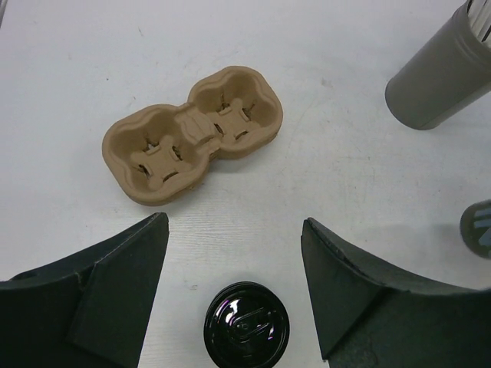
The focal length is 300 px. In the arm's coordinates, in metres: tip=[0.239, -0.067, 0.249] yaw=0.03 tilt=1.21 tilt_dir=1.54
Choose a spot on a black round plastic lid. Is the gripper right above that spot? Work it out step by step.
Black round plastic lid: at (246, 323)
Where the gripper would land: (214, 261)
Offset right in the picture ~ 0.036 m
Offset up in the picture ~ -0.068 m
Picture right, in the arm's axes = (cos(yaw), sin(yaw)) = (cos(0.03), sin(0.03)) = (1.000, 0.030)
Picture up, in the arm's axes = (-sin(yaw), cos(yaw)) = (-0.030, 1.000)
Move = offset right * picture right + offset up * picture up = 0.036 * (1.000, 0.030) + (-0.068) * (-0.030, 1.000) = (0.038, -0.067) m
Target = tip + move = (0.239, -0.067) + (0.038, -0.067) = (0.277, -0.134) m
Distance to move = sqrt(0.038**2 + (-0.067)**2) = 0.077 m
Lined up (within 0.02 m)? 0.077 >= 0.02, so no
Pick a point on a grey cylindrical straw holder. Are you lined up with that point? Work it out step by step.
Grey cylindrical straw holder: at (447, 76)
Where the gripper would land: (214, 261)
Offset right in the picture ~ 0.277 m
Offset up in the picture ~ 0.222 m
Picture right, in the arm's axes = (cos(yaw), sin(yaw)) = (cos(0.03), sin(0.03)) = (1.000, 0.030)
Picture up, in the arm's axes = (-sin(yaw), cos(yaw)) = (-0.030, 1.000)
Move = offset right * picture right + offset up * picture up = 0.277 * (1.000, 0.030) + 0.222 * (-0.030, 1.000) = (0.270, 0.230) m
Target = tip + move = (0.239, -0.067) + (0.270, 0.230) = (0.509, 0.163) m
Distance to move = sqrt(0.270**2 + 0.230**2) = 0.355 m
Lined up (within 0.02 m)? 0.355 >= 0.02, so no
